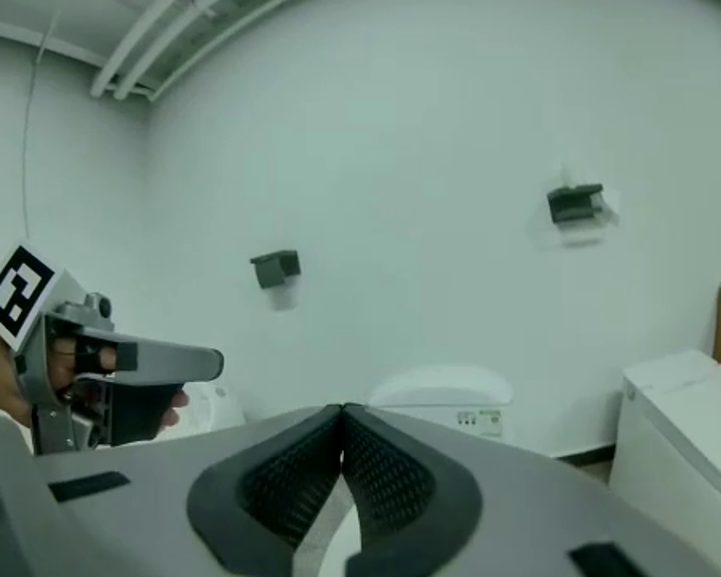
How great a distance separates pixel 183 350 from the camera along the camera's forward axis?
0.15m

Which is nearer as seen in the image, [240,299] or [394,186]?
[394,186]

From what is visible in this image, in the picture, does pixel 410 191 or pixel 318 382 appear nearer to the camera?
pixel 410 191

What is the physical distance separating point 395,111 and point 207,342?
1486 millimetres

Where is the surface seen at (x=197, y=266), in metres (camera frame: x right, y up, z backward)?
(-0.909, 0.121, -1.179)

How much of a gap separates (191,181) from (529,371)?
73.55 inches

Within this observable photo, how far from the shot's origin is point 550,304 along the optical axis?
711mm

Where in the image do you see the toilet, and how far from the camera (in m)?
(442, 389), 0.558 m

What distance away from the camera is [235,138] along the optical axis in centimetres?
100.5

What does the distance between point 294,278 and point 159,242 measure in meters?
1.14

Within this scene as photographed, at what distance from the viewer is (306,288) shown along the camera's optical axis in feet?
3.21

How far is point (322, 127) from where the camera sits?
867mm

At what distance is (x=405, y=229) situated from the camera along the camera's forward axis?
830 mm

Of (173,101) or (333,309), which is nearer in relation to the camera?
(333,309)

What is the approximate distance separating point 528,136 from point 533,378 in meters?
0.85

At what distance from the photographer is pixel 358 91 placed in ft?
2.64

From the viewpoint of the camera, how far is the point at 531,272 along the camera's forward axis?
721mm

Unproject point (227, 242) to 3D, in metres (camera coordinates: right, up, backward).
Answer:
(-0.658, 0.229, -1.086)
